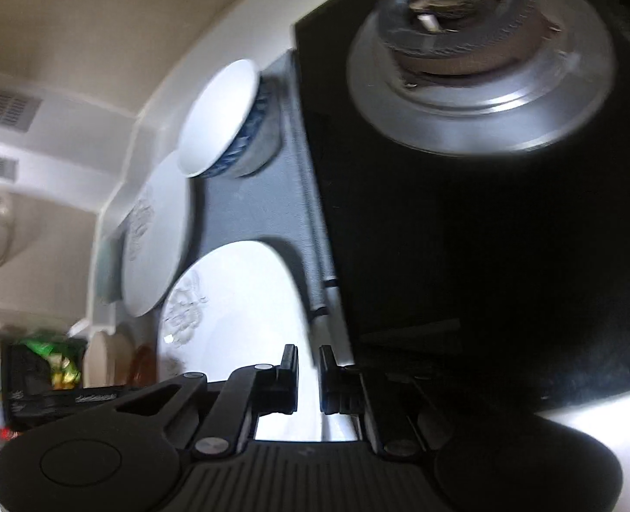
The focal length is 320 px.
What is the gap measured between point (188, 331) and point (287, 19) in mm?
387

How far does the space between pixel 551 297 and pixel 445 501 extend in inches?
4.76

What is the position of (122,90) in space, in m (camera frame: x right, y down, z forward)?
(-0.339, -0.301, 0.438)

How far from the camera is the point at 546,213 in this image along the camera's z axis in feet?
0.408

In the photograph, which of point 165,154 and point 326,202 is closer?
point 326,202

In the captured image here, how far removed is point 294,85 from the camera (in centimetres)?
26.9

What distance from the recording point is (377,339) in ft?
0.566

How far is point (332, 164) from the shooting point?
221 millimetres

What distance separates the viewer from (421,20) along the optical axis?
154mm

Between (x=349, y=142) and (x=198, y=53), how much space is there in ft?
1.196

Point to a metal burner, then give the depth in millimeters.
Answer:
(478,70), 139 millimeters

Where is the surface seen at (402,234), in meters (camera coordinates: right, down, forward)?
(0.050, -0.013, 0.176)

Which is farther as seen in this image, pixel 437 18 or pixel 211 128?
pixel 211 128

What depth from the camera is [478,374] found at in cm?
13.2

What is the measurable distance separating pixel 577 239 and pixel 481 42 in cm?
11.4

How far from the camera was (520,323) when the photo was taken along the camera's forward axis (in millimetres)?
125

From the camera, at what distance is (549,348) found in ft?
0.370

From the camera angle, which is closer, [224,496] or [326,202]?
[224,496]
